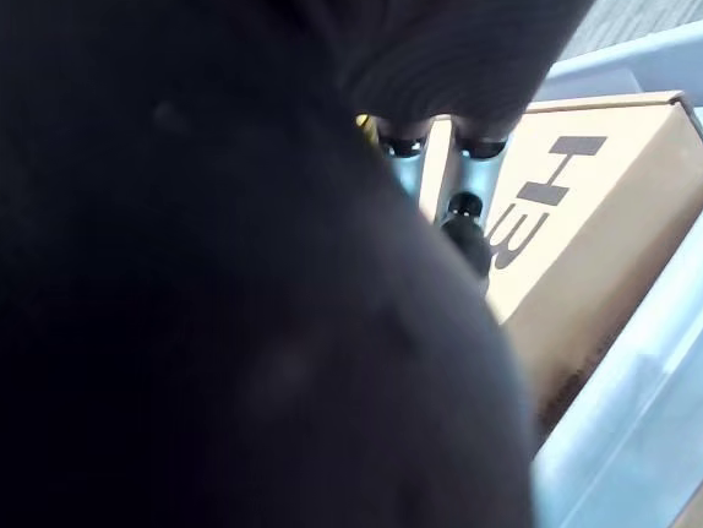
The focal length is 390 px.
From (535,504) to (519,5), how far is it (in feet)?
0.300

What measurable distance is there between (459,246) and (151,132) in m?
0.078

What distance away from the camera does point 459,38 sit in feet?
0.226

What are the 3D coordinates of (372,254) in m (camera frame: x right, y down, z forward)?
(0.004, -0.002, 0.065)

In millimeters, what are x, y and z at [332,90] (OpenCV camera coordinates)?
(-3, -29, 66)

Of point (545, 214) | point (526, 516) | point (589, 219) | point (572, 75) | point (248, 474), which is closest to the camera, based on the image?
point (248, 474)

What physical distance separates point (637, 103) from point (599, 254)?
0.351ft

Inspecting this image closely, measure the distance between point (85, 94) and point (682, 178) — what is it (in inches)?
12.52

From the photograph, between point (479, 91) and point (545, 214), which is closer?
point (479, 91)

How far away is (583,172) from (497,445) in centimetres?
26.3

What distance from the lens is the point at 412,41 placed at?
0.222 feet

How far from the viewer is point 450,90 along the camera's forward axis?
0.079m

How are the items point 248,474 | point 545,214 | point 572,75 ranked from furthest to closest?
1. point 572,75
2. point 545,214
3. point 248,474

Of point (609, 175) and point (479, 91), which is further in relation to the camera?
point (609, 175)

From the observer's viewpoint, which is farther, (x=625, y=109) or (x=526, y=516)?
(x=625, y=109)

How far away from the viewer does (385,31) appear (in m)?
0.065

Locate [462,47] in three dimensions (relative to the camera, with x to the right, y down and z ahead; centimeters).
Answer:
(2.0, -3.9, 7.1)

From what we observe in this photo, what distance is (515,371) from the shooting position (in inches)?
3.41

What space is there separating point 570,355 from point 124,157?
291 mm

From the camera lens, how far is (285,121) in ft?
0.193

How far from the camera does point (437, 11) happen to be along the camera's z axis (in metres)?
0.063

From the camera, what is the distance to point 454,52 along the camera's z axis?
0.072 metres

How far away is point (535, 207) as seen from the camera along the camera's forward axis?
29.9 centimetres
